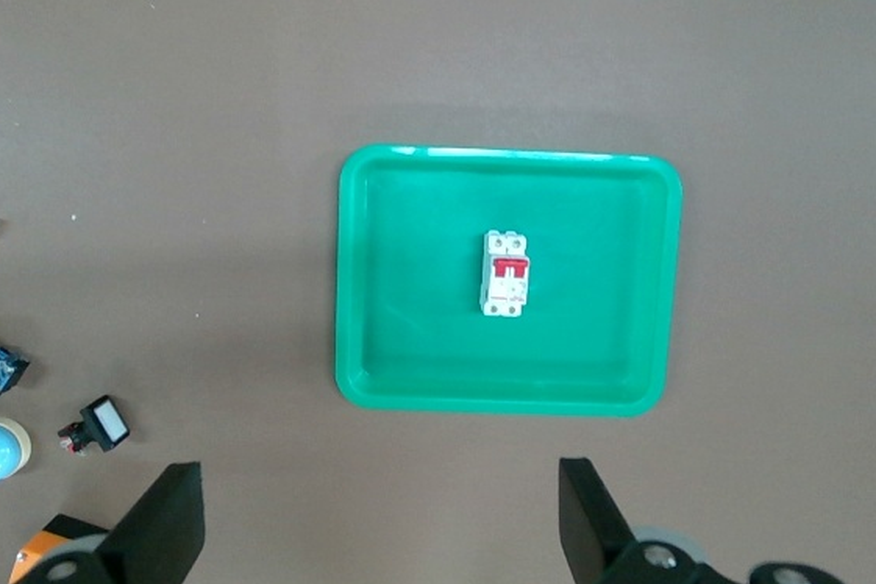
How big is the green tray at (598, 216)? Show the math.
Real size ≈ 33.3 cm
Edges: (338, 274), (672, 288)
Size in the image = √((672 − 338)² + (288 − 274)²) = 334 px
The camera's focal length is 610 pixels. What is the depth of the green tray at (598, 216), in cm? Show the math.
Depth = focal length × real size / size in the image = 610 × 33.3 / 334 = 60.8 cm
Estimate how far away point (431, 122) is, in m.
0.601
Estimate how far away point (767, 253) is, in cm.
61.9
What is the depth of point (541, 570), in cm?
66.4
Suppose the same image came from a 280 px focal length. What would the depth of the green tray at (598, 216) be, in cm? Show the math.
Depth = focal length × real size / size in the image = 280 × 33.3 / 334 = 27.9 cm
